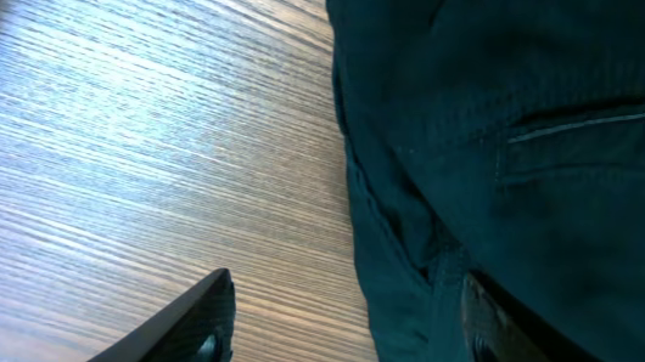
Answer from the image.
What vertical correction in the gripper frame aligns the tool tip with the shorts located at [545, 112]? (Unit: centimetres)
Shift 2.7 cm up.
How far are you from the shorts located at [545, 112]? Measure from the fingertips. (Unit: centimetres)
It measures 8.4 cm.
